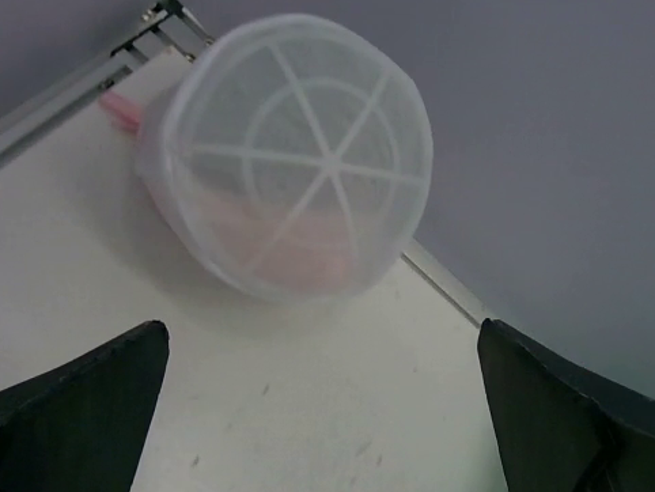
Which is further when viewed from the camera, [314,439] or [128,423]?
[314,439]

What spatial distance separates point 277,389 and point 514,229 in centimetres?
22.0

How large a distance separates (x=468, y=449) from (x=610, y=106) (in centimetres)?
27.9

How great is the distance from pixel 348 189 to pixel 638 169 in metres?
0.19

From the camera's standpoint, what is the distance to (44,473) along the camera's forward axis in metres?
0.09

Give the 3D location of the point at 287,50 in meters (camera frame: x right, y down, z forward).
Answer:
(-0.020, -0.101, 0.275)

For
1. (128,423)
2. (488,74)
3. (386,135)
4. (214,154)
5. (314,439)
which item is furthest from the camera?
(314,439)

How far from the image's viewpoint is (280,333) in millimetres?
378

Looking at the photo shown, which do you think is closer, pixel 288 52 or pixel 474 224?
pixel 288 52

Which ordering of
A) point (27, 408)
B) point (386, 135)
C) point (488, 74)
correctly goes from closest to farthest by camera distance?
point (27, 408)
point (386, 135)
point (488, 74)

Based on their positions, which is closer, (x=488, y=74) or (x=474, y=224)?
(x=488, y=74)

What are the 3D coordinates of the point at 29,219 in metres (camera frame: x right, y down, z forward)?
(-0.179, -0.016, 0.328)

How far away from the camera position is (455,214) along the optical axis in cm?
43.5

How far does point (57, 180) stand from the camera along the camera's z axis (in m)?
0.34

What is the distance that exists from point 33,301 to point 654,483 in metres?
0.33

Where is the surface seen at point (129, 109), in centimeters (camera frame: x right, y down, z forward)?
(-13.8, -9.6, 37.9)

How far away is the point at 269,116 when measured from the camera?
27.1 centimetres

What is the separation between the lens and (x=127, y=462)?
0.403 ft

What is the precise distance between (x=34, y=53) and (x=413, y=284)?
0.32 m

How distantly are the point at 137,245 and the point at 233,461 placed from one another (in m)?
0.15

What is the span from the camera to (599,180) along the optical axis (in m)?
0.35

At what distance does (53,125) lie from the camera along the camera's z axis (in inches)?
14.04

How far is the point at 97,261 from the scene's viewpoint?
0.34 m
